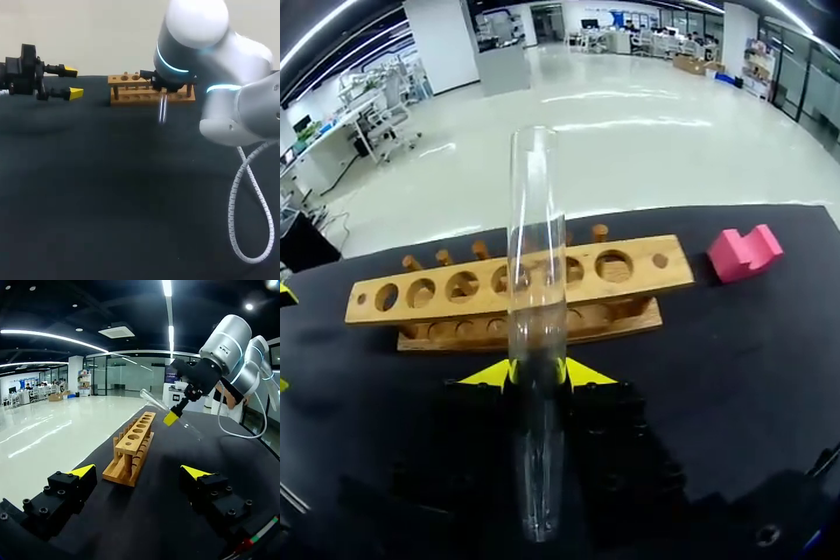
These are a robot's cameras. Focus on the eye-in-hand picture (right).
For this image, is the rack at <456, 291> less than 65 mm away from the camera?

no

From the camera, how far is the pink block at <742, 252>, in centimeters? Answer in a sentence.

Measured from the camera, the pink block at <742, 252> is 18.8 cm away.

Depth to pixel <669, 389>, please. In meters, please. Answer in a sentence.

Pixel <669, 389> lies at roughly 0.172 m from the camera.

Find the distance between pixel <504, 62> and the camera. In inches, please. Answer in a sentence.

The range from the camera to pixel <504, 62> is 89.1 in.

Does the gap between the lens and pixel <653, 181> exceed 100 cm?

yes

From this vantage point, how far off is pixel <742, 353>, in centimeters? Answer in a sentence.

From where the picture was taken, pixel <742, 353> is about 17.8 cm away.

